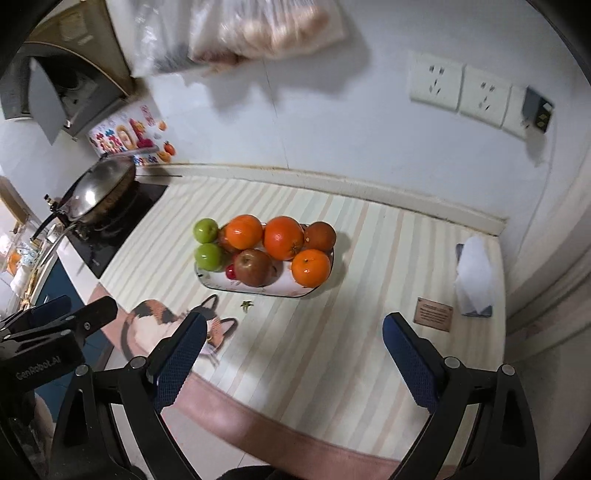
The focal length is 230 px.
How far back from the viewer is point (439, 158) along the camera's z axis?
1.102 ft

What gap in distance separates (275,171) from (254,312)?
0.342 m

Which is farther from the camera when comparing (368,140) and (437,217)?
(437,217)

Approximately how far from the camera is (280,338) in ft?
1.133

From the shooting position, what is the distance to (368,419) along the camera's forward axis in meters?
0.248

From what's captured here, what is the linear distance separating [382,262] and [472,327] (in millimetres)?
213

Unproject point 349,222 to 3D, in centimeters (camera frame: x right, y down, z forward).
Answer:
(11.6, -5.8, 46.0)

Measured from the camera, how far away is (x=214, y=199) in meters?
0.579

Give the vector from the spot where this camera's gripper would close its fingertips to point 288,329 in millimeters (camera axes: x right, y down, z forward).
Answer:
(-10, 91, 223)

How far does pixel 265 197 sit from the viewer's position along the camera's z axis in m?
0.548

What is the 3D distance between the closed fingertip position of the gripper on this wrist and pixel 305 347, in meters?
0.232

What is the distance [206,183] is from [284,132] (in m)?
0.315

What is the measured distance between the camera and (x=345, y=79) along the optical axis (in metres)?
0.297

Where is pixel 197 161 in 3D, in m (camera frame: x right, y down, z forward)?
(-0.302, -0.281, 0.634)

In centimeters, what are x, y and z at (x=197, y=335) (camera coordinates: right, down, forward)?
(-4.7, 4.2, 9.9)

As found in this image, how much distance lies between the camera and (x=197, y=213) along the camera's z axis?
0.561 meters

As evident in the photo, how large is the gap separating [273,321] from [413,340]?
302 millimetres

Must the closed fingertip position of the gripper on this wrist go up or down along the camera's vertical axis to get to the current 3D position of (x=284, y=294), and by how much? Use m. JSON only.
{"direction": "down", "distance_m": 0.035}

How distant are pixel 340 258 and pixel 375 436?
0.315 metres

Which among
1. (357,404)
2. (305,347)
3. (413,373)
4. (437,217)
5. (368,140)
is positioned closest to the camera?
(413,373)

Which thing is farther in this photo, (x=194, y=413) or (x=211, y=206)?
(x=211, y=206)

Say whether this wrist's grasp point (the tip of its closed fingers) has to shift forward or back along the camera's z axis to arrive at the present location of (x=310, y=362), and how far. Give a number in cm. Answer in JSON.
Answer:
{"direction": "forward", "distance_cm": 18.7}

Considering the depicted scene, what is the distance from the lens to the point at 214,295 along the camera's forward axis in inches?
16.11

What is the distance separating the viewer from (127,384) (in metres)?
0.054

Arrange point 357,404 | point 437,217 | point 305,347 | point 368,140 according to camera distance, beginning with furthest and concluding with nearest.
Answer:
point 437,217 → point 368,140 → point 305,347 → point 357,404

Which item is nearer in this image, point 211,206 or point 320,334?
point 320,334

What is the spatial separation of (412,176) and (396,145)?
0.077 meters
